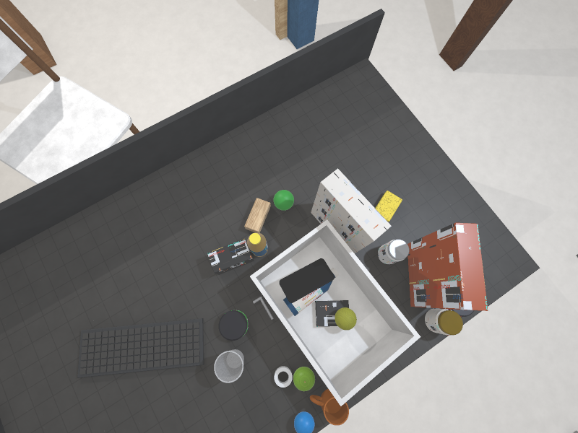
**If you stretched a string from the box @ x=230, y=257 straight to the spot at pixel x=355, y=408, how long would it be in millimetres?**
1059 millimetres.

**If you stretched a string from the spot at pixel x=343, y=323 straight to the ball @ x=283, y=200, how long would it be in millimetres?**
406 millimetres.

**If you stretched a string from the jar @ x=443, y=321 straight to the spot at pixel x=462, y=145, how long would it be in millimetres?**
1323 millimetres.

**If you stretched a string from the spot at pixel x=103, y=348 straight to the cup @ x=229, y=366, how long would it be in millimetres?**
369 millimetres.

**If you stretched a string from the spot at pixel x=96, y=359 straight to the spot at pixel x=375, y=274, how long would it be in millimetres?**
868 millimetres.

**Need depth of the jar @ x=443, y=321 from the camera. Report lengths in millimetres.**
862 millimetres.

